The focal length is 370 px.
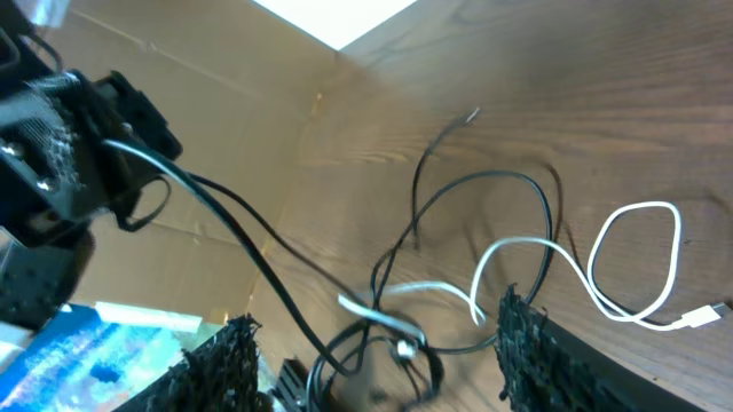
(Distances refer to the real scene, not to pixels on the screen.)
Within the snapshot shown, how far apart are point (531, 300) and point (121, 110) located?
35.6 cm

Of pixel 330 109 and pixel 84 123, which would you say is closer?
pixel 84 123

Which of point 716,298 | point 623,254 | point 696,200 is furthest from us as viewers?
point 623,254

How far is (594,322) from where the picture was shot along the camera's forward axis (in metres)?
0.290

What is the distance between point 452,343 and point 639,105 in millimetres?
285

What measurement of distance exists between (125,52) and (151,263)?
485 mm

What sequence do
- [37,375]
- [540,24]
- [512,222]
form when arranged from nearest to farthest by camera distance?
1. [512,222]
2. [540,24]
3. [37,375]

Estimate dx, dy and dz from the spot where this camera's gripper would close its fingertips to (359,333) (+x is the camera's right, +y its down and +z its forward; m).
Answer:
(-0.006, 0.155, 0.450)

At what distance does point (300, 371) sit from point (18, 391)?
641 millimetres

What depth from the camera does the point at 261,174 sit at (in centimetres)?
98.2

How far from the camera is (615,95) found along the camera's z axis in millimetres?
334

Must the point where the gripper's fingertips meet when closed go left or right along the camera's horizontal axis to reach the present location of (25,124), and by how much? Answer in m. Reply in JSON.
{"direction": "left", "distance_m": 0.150}

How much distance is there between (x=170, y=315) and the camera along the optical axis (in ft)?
2.981

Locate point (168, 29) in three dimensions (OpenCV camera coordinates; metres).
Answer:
(-0.452, -0.408, 0.858)

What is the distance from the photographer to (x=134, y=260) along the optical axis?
0.856m

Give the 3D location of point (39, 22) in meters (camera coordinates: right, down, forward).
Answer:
(-0.660, -0.371, 0.752)

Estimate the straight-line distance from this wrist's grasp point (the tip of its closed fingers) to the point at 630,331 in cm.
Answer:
26.8

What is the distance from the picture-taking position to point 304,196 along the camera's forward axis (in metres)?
0.901

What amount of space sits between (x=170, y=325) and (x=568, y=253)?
3.012 feet

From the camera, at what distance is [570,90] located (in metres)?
0.374

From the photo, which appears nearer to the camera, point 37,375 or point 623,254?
point 623,254

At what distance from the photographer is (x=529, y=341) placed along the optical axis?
77mm

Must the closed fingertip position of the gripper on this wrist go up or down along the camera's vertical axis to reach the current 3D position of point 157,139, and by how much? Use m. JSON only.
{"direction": "up", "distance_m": 0.075}

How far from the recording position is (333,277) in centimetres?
65.6

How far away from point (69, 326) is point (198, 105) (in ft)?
1.886

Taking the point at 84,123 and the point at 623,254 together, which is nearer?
the point at 84,123

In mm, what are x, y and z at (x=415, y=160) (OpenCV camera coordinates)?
(79, -65, 562)
